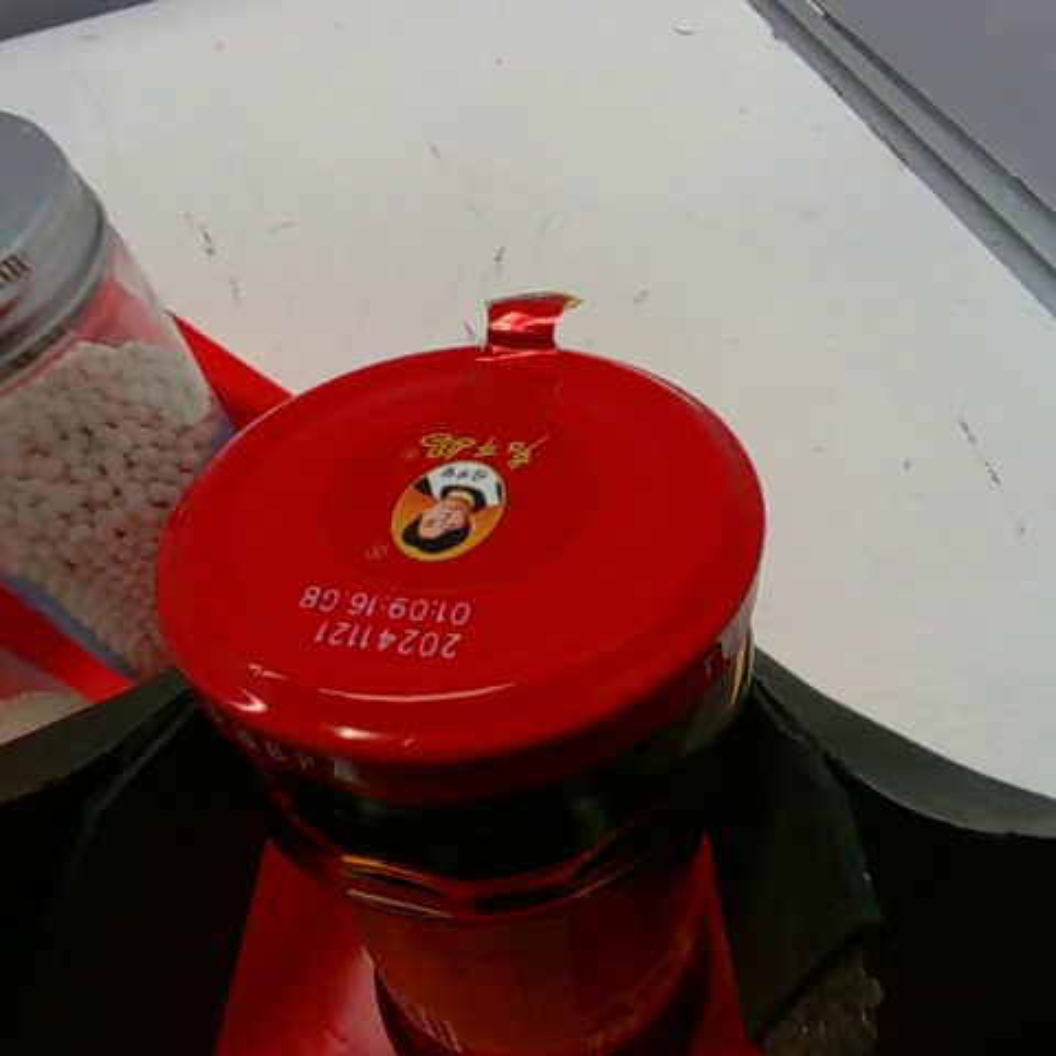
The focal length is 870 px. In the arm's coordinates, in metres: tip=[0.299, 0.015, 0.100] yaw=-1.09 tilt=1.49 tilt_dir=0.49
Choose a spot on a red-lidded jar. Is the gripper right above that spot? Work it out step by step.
Red-lidded jar: pixel (456, 584)
Spot straight below the gripper: (492, 636)
Error right in the picture ≈ 0.008 m, after correcting for the viewing angle (in raw pixels, the point is left of the landing spot)
Error up in the picture ≈ -0.028 m, after correcting for the viewing angle (in raw pixels, the point is above the landing spot)
Picture right, in the arm's axes = (cos(yaw), sin(yaw)) = (cos(-1.09), sin(-1.09)) = (0.462, -0.887)
Picture up, in the arm's axes = (-sin(yaw), cos(yaw)) = (0.887, 0.462)
Move = error right × picture right + error up × picture up = 0.008 × (0.462, -0.887) + (-0.028) × (0.887, 0.462) = (-0.021, -0.020) m
Goal = tip + move = (0.299, 0.015) + (-0.021, -0.020) = (0.278, -0.005) m
Distance to move = √((-0.021)² + (-0.020)²) = 0.029 m
Lined up (within 0.02 m)? 0.029 ≥ 0.02, so no
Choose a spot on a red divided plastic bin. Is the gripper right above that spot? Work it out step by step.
Red divided plastic bin: pixel (300, 999)
Spot straight below the gripper: (492, 636)
Error right in the picture ≈ -0.058 m
Error up in the picture ≈ -0.048 m
Picture right, in the arm's axes = (cos(yaw), sin(yaw)) = (cos(-1.09), sin(-1.09)) = (0.462, -0.887)
Picture up, in the arm's axes = (-sin(yaw), cos(yaw)) = (0.887, 0.462)
Move = error right × picture right + error up × picture up = -0.058 × (0.462, -0.887) + (-0.048) × (0.887, 0.462) = (-0.069, 0.029) m
Goal = tip + move = (0.299, 0.015) + (-0.069, 0.029) = (0.230, 0.044) m
Distance to move = √((-0.069)² + 0.029²) = 0.075 m
Lined up (within 0.02 m)? 0.075 ≥ 0.02, so no
